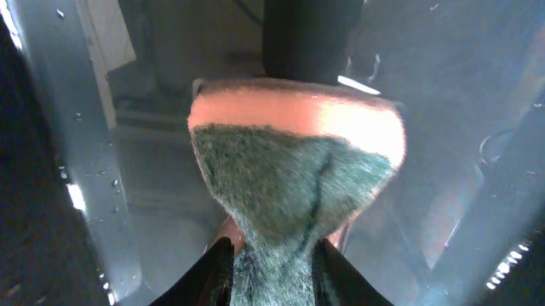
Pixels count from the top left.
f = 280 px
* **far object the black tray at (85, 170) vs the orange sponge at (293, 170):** The black tray
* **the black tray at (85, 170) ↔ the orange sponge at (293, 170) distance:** 8.3 centimetres
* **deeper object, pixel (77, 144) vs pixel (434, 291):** Pixel (434, 291)
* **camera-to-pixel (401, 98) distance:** 7.8 centimetres
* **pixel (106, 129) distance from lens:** 9.3 centimetres
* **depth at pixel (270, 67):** 7.5 centimetres
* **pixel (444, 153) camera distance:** 8.5 centimetres
